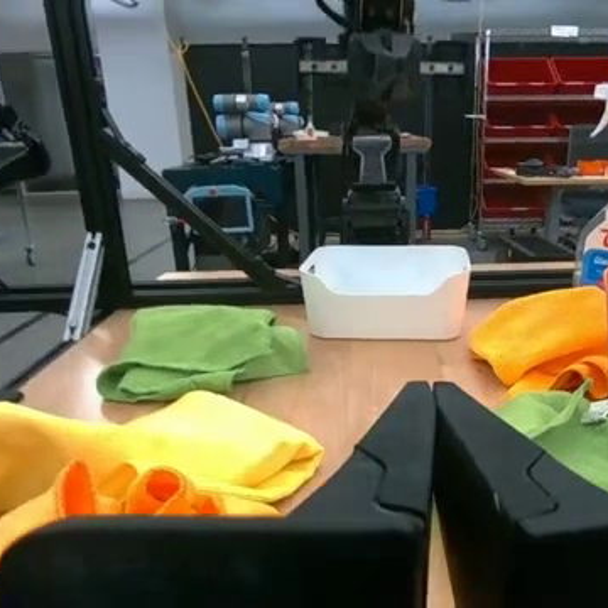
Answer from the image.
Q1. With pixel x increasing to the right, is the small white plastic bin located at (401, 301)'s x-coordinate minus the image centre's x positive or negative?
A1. Positive

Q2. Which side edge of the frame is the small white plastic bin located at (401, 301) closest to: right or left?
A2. Right

